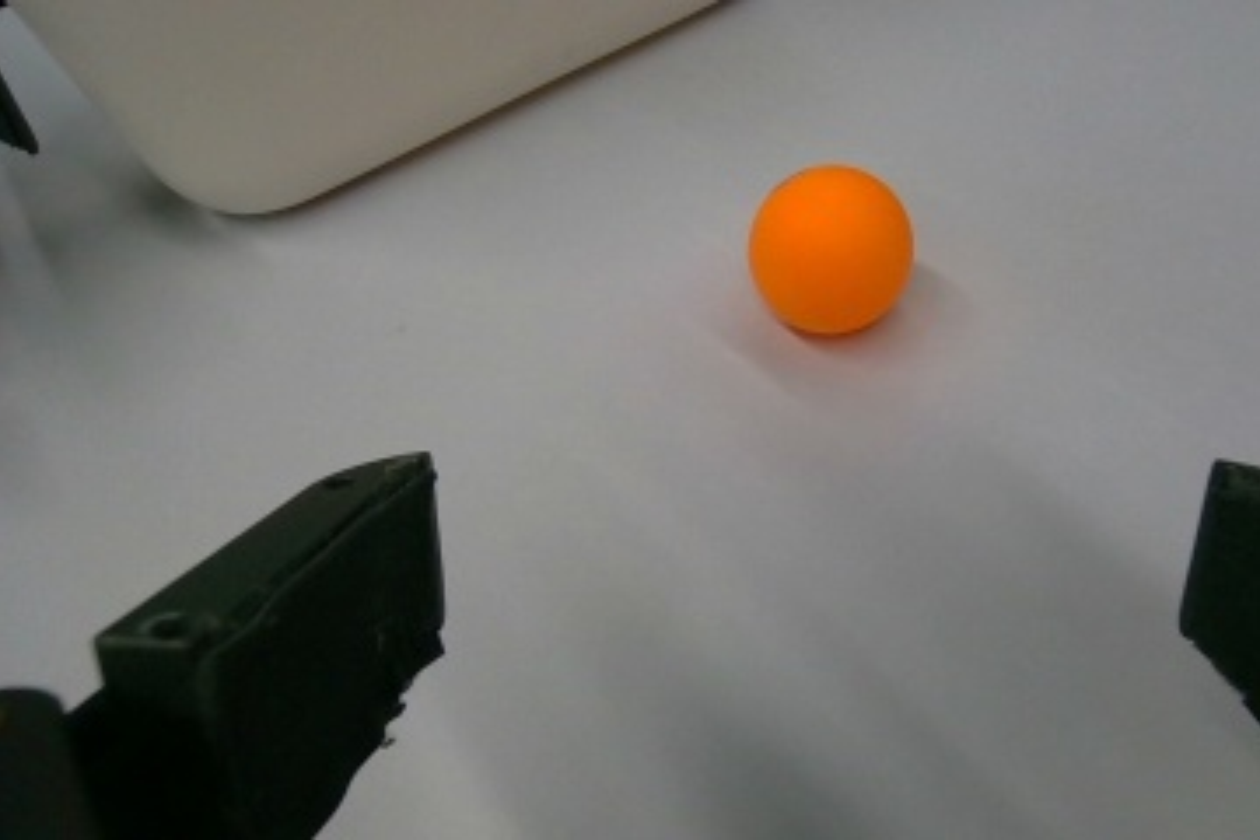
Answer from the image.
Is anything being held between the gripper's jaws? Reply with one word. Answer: No
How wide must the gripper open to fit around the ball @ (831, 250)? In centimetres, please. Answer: 3.8 cm.
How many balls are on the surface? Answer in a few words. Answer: Just one ball
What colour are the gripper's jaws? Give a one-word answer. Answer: Black
